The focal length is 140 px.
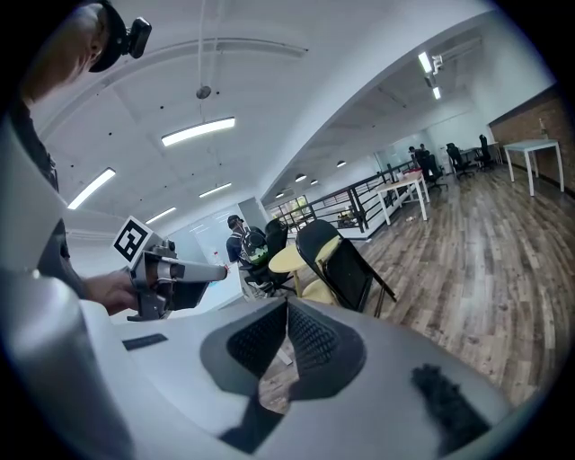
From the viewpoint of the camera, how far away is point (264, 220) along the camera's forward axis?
5964 mm

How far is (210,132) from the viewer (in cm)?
261.7

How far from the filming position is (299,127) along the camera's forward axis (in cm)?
236.9

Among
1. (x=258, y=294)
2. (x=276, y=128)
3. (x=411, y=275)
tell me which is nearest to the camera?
(x=411, y=275)

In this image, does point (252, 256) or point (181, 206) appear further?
point (181, 206)

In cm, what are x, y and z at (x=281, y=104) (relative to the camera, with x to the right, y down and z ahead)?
(-20.2, -281.3, 240.1)

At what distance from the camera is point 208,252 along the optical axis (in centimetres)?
503.6

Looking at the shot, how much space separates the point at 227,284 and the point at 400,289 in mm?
1453

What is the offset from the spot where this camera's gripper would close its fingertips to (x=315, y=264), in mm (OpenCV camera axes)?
(149, 145, 638)

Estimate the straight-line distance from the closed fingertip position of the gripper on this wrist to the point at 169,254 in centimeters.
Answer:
23.1

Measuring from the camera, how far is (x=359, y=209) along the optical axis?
7.775 ft

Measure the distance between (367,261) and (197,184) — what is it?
589.6 centimetres

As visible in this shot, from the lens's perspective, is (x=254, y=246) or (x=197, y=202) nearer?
(x=254, y=246)

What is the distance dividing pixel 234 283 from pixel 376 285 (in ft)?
4.339

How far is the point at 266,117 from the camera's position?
2813mm

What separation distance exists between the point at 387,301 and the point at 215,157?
526.1cm

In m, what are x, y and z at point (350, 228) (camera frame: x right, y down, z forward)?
(1.310, -0.022, 2.803)

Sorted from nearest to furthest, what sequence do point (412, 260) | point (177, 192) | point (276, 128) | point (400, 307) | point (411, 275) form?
point (400, 307), point (411, 275), point (412, 260), point (276, 128), point (177, 192)

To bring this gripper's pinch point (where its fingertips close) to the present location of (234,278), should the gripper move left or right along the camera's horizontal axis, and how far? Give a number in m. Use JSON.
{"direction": "left", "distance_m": 0.418}

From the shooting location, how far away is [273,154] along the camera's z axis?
3.682 metres

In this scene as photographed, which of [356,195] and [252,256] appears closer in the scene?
[252,256]

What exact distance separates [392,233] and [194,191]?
641.3 centimetres

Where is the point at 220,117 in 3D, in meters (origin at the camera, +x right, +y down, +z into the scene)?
(-1.528, -2.456, 2.255)

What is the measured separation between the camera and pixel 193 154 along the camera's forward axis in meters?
3.065

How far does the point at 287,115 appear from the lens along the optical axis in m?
2.467

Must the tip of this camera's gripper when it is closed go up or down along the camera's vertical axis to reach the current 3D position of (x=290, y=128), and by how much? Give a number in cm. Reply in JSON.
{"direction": "up", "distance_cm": 229.4}

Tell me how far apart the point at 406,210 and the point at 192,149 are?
5548mm
